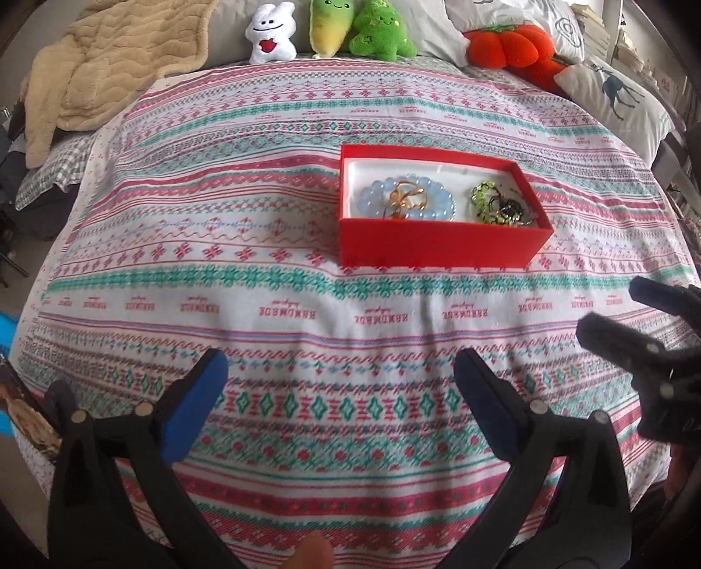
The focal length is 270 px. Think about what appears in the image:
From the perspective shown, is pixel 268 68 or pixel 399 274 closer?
pixel 399 274

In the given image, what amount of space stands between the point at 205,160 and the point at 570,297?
17.52 inches

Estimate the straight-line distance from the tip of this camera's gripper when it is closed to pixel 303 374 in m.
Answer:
0.056

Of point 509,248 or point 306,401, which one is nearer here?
point 306,401

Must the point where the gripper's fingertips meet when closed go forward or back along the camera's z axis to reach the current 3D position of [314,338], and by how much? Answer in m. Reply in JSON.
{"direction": "forward", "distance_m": 0.056}

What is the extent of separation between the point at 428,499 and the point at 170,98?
67.9cm

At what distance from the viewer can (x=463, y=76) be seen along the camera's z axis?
0.384m

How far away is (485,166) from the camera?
0.224 meters

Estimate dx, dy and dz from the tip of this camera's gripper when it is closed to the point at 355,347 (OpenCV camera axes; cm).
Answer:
(1.2, 1.6, 5.6)

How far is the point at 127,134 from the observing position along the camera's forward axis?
0.376 metres

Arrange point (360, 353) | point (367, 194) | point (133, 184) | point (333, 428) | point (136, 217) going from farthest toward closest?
point (133, 184) > point (136, 217) > point (367, 194) > point (360, 353) > point (333, 428)

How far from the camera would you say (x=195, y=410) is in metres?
0.075

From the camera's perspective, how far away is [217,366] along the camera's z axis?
0.098 metres

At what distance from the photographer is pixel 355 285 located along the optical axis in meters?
0.212

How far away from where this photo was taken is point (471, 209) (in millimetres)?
210

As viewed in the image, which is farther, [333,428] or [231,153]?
[231,153]

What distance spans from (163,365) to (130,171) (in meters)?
0.322

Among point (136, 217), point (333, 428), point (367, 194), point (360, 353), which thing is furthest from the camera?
point (136, 217)

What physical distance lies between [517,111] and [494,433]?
0.537 m

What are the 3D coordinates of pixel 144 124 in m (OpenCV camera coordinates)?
(-0.387, -0.301, 0.367)

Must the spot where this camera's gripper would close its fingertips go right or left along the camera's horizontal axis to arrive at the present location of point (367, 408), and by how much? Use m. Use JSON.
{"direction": "right", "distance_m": 0.019}

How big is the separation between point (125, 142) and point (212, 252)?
45.6 centimetres

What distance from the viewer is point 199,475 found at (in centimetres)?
12.6

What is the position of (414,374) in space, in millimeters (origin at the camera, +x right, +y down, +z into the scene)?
(53, 69, 176)

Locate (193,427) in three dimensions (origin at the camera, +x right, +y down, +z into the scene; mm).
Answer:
(-49, 51, 71)

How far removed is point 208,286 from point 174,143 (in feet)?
0.886

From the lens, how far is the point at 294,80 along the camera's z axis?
0.364 m
